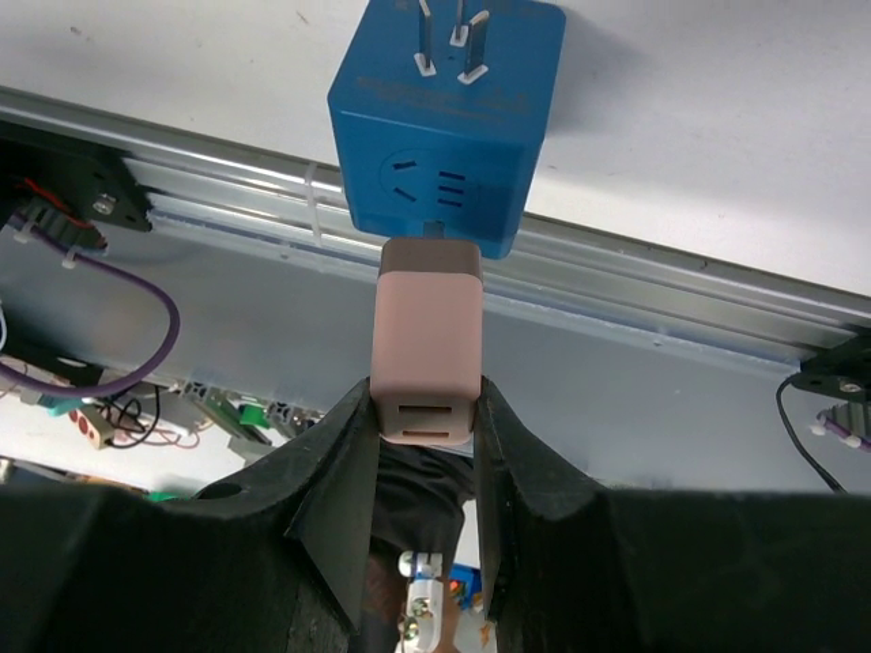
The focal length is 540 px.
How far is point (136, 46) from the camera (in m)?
0.215
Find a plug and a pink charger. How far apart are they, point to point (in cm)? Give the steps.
Plug: at (442, 89), depth ≈ 14.5 cm
Pink charger: at (425, 384), depth ≈ 12.7 cm
Offset across the image ≈ 7.9 cm
Depth offset = 14.5 - 12.7 = 1.8 cm
Total distance = √(offset across the image² + depth offset²) = √(7.9² + 1.8²) = 8.1 cm
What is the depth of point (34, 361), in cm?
68.4
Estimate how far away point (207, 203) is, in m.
0.312
